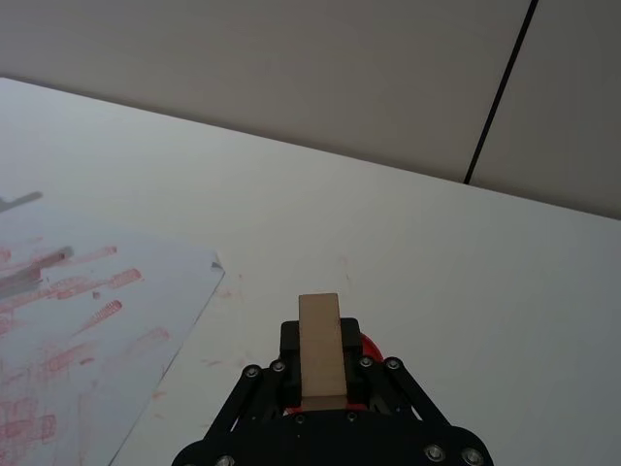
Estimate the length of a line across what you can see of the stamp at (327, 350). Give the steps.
Real size ≈ 1.7 cm
Edge pixels: (300, 352), (343, 350)
Size in the image = sqrt((343 - 300)^2 + (352 - 350)^2) = 43 px
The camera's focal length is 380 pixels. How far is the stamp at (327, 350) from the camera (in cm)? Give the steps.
Depth = focal length * real size / size in the image = 380 * 1.7 / 43 = 15.0 cm
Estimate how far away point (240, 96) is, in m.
0.39
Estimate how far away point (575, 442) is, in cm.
20.0
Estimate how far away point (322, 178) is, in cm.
34.3
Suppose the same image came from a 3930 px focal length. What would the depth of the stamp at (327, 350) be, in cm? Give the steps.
Depth = focal length * real size / size in the image = 3930 * 1.7 / 43 = 155.4 cm
